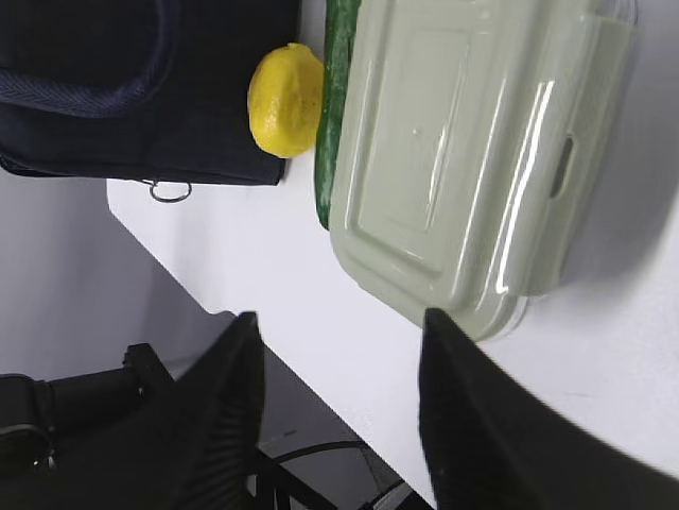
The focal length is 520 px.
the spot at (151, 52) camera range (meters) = 0.25
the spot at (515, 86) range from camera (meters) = 0.15
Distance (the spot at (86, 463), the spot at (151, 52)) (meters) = 0.22
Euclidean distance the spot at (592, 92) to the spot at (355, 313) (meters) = 0.21
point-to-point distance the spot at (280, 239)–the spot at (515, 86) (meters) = 0.27
